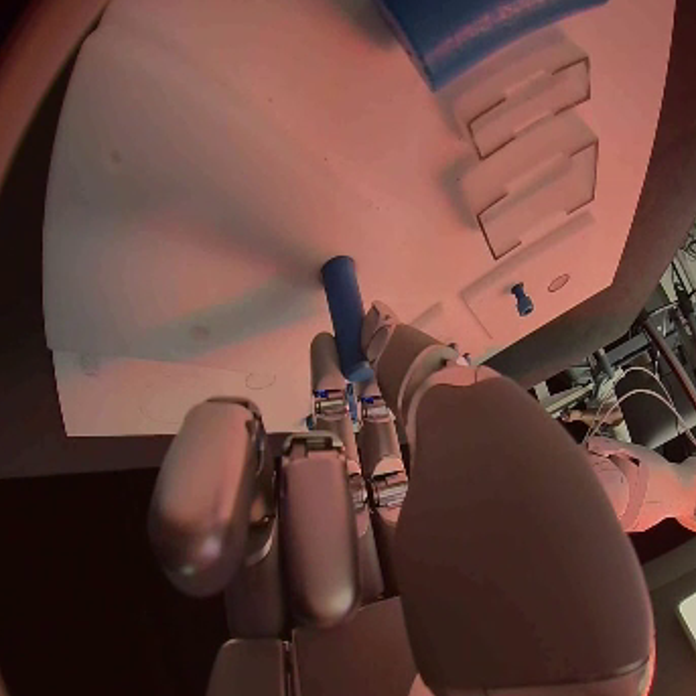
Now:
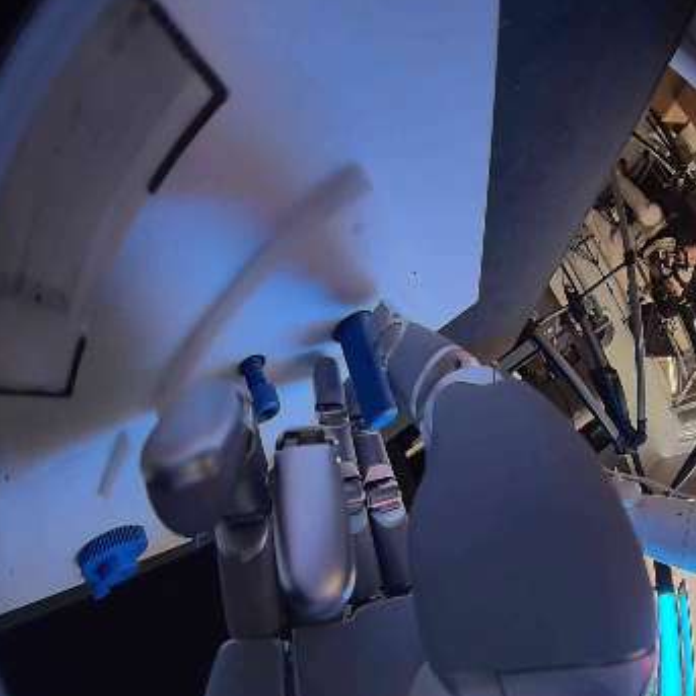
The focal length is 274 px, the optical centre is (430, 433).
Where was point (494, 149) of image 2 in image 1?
[638, 198]
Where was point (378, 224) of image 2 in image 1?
[586, 231]
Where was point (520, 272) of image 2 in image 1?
[642, 267]
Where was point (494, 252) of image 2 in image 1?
[629, 251]
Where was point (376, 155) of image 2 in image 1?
[595, 203]
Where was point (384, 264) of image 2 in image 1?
[581, 251]
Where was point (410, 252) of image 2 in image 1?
[592, 246]
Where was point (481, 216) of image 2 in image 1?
[626, 230]
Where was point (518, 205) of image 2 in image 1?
[646, 224]
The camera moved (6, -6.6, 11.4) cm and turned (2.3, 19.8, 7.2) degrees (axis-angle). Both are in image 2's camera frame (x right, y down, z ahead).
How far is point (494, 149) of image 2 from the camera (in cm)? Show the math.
Same point in image 1: (638, 198)
Lens distortion: too large to triangulate
Depth ≈ 9.1 cm
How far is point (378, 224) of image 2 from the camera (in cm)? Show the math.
Same point in image 1: (586, 231)
Lens distortion: too large to triangulate
Depth ≈ 9.2 cm
